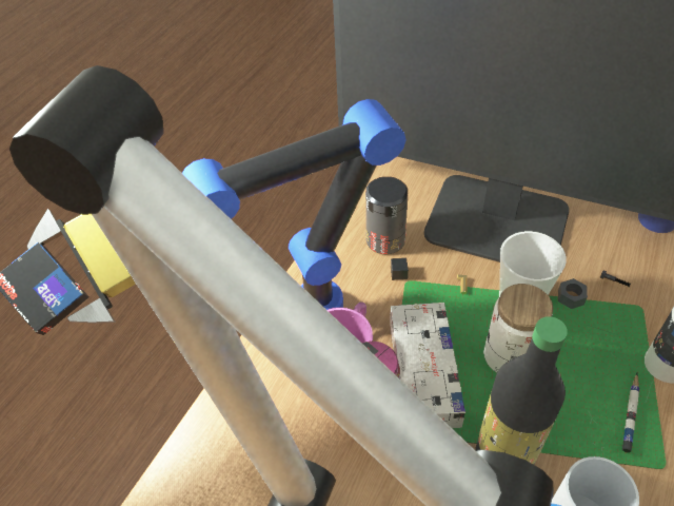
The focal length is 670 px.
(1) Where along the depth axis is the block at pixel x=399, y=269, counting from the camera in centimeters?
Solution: 106.5 centimeters.
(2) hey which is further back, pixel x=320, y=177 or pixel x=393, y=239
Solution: Pixel x=320, y=177.
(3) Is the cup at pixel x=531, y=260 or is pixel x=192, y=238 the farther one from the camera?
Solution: The cup at pixel x=531, y=260.
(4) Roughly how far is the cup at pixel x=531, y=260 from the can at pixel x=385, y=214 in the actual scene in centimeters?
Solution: 23.2 centimeters.
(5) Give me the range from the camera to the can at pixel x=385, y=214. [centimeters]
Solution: 104.0 centimeters.
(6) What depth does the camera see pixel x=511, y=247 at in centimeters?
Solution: 100.5 centimeters.
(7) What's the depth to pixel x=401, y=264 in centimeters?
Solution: 107.2 centimeters.
